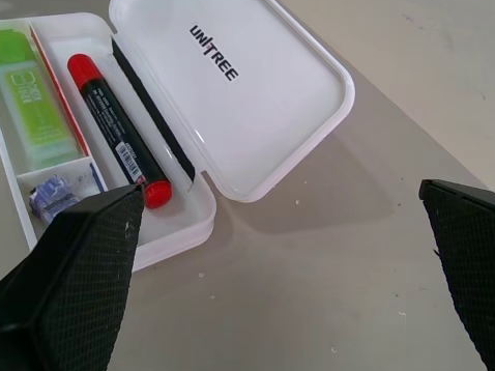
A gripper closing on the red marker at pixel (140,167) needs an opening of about 1.8cm.
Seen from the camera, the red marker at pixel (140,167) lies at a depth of 21.5cm.
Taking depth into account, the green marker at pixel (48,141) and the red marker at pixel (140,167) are 5.6cm apart.
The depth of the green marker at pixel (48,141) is 22.4cm.
